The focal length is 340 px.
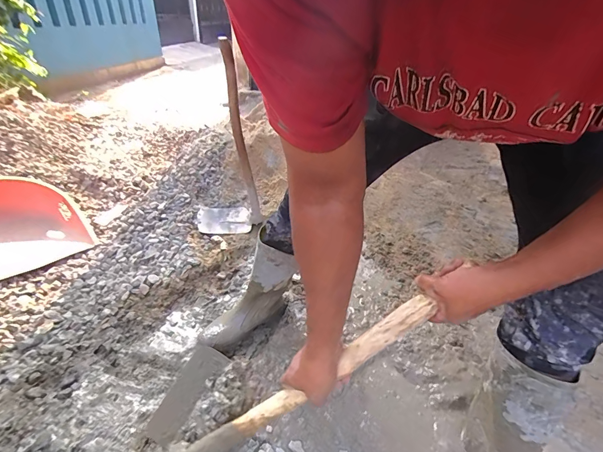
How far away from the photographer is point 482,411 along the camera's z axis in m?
0.67

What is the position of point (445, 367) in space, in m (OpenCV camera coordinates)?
(0.368, 0.359, 0.844)

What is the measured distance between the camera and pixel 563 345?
20.35 inches

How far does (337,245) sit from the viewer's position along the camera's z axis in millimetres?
409

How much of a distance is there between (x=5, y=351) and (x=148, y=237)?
541 mm

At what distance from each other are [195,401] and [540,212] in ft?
2.56

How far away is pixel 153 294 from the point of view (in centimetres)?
112.0

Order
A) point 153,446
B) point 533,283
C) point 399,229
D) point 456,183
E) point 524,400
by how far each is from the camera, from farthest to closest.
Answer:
1. point 456,183
2. point 399,229
3. point 153,446
4. point 524,400
5. point 533,283

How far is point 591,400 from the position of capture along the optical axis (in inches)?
29.88

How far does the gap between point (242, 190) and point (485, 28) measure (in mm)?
1602

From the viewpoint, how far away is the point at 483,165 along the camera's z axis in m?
1.88

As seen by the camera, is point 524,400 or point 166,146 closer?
point 524,400

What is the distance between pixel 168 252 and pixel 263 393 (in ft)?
2.23

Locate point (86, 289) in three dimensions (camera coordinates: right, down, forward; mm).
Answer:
(-703, 209, 1146)

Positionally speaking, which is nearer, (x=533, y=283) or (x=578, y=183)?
(x=533, y=283)

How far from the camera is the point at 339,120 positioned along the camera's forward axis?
0.989ft

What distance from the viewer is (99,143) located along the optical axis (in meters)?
2.42

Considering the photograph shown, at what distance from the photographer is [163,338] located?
1004 mm

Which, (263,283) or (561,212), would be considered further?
(263,283)

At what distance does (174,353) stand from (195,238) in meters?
0.54

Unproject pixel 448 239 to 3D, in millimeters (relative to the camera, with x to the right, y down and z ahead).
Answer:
(597, 53, 1344)

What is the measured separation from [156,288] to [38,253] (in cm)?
53.9

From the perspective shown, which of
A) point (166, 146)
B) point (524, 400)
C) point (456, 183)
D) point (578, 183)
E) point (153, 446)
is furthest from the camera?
point (166, 146)
